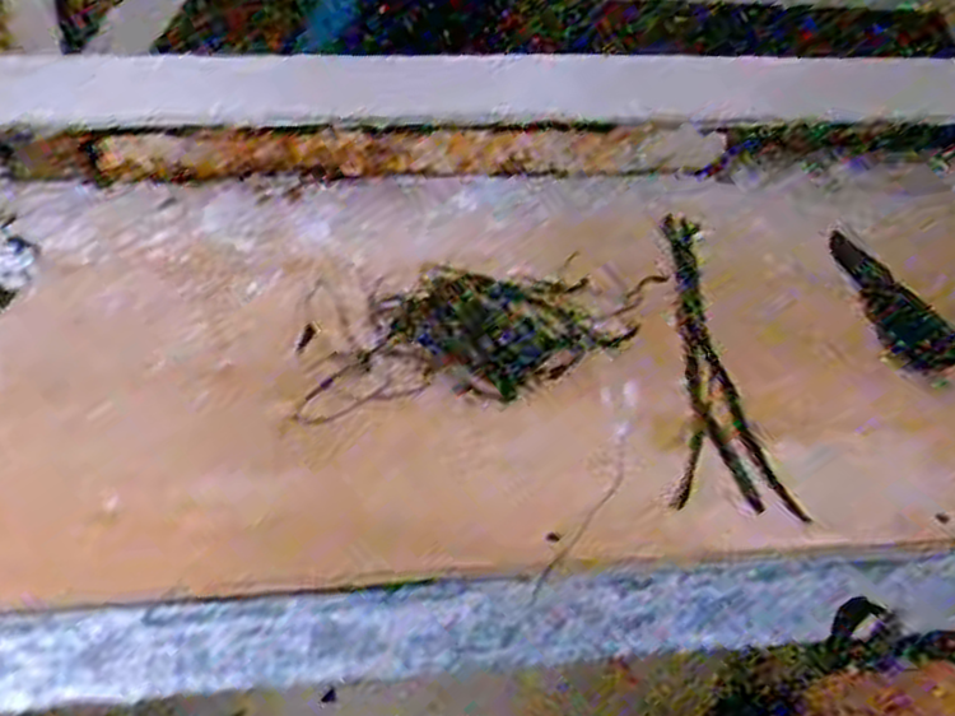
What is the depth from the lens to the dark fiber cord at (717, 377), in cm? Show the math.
Edges: (681, 215), (798, 519)
True size parallel to the image plane ~ 23.3 cm
Apparent size = sqrt((798 - 681)**2 + (519 - 215)**2) = 326 px
Focal length ~ 990 px
Distance from the camera = focal length * true size / apparent size = 990 * 23.3 / 326 = 70.8 cm
